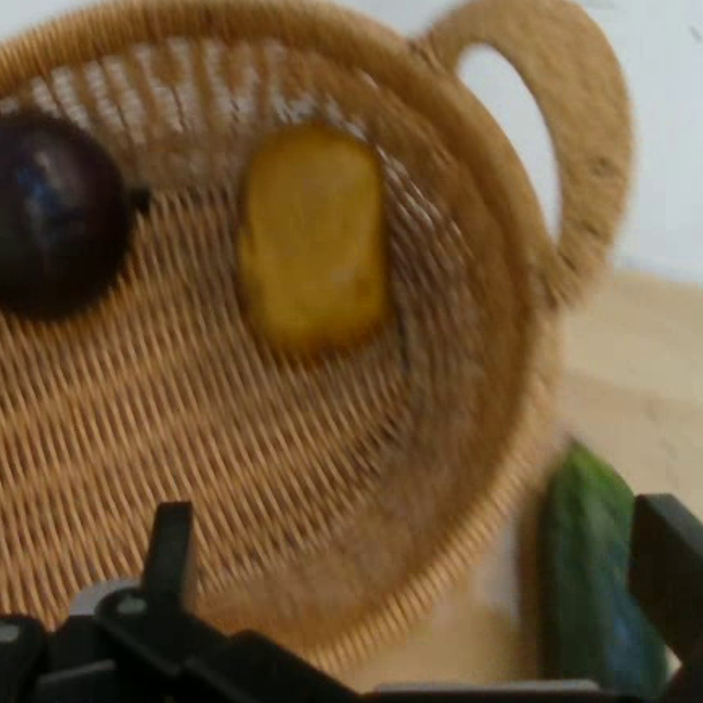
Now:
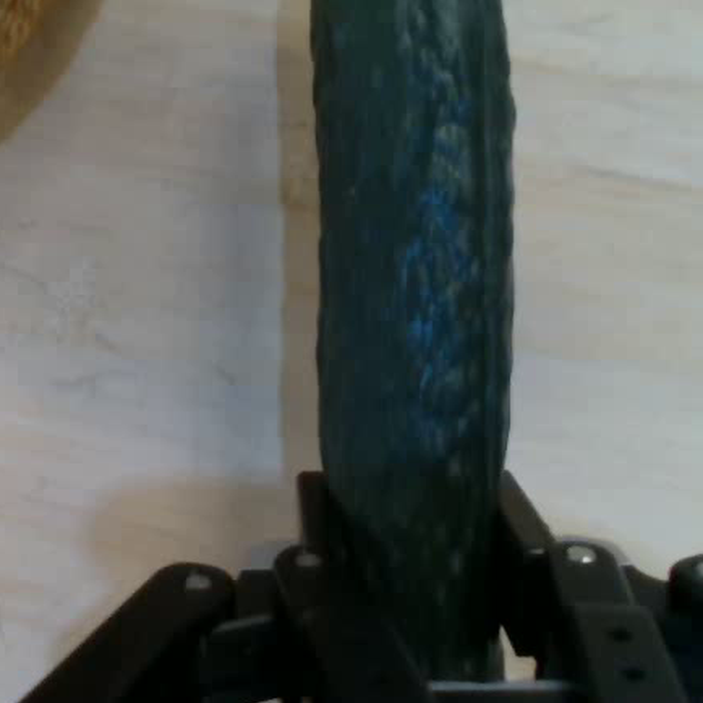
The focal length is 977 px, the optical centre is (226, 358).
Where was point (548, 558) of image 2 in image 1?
on the gripper
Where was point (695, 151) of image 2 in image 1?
out of view
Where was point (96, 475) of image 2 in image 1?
out of view
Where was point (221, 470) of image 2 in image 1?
out of view
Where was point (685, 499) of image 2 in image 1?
out of view
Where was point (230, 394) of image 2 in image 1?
out of view
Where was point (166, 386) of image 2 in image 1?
out of view
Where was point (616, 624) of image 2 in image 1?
on the gripper
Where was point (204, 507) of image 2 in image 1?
out of view
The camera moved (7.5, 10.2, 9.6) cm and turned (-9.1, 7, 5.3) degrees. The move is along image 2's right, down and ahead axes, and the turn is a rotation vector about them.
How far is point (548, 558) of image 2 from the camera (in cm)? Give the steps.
Match in image 1: it moves with the camera, so can't triangulate
Depth ~ 13.8 cm
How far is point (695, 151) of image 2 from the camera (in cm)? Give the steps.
Match in image 1: out of view, so can't triangulate
Depth ~ 24.2 cm
